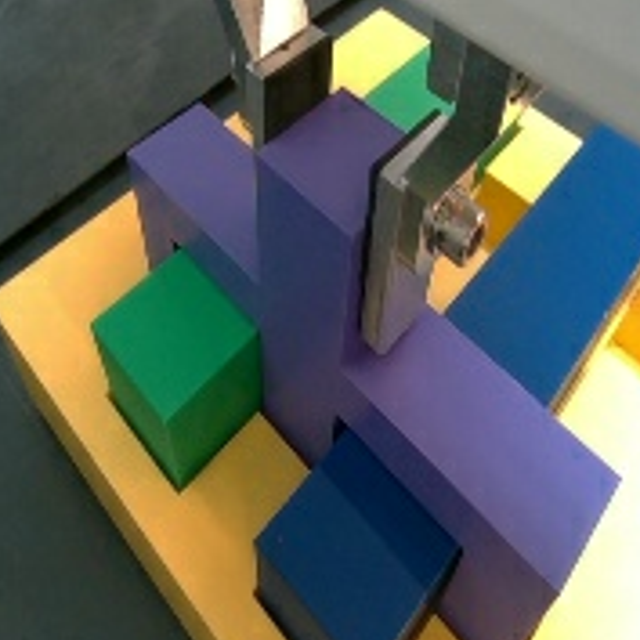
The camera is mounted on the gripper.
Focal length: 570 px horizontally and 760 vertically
How far away from the viewer does the yellow board located at (x=121, y=508) sit? A rough figure will do. -> ~18cm
What's the distance from my viewpoint to pixel (x=486, y=106)? A rough figure will do. -> ~10cm
Depth comparison between the blue block located at (x=352, y=565) and the green block located at (x=182, y=356): which is farther? -> the green block
